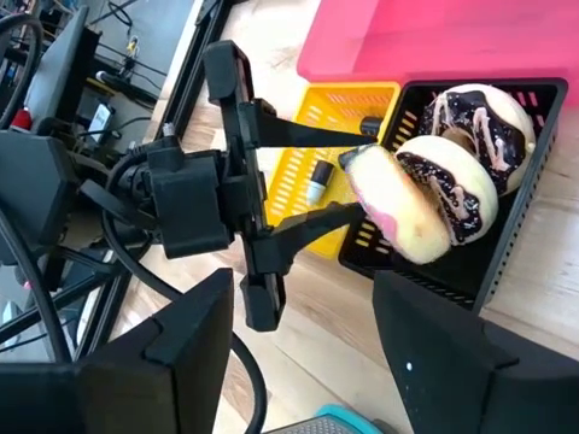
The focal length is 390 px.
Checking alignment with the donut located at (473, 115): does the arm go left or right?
right
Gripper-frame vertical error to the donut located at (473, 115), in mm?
up 30 millimeters
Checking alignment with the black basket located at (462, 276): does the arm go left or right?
right
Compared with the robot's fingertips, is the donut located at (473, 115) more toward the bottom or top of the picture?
top
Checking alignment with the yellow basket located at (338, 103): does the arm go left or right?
right
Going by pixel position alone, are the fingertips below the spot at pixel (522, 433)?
no
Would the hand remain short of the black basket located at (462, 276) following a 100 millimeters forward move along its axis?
yes
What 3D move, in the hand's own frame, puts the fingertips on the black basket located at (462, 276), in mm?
right 135 millimeters, down 88 millimeters, forward 165 millimeters
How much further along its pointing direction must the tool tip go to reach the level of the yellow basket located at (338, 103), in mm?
313 millimeters
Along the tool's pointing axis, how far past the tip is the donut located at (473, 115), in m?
0.164 meters
